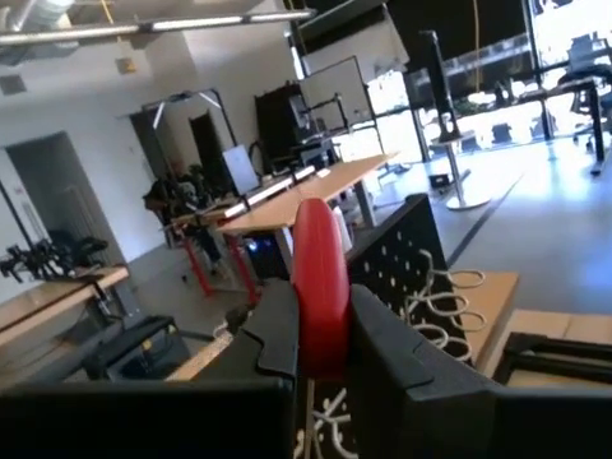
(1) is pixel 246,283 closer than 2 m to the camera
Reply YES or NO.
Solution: NO
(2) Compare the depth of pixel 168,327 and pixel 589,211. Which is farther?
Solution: Pixel 589,211
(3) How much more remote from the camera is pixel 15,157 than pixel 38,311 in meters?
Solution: 2.26 m
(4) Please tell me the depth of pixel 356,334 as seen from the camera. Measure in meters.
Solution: 0.08 m
